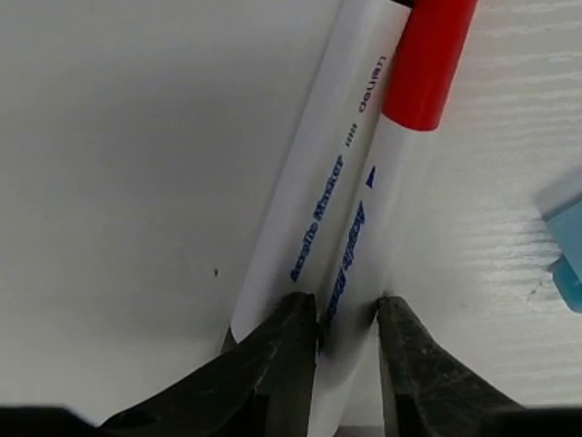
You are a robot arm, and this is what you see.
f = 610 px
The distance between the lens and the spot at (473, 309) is 0.14 m.
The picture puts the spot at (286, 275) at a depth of 0.14 m.
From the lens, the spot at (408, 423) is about 0.07 m away.
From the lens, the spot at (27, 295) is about 0.16 m away.
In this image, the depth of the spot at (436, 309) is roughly 0.14 m.
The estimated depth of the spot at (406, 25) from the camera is 0.12 m.
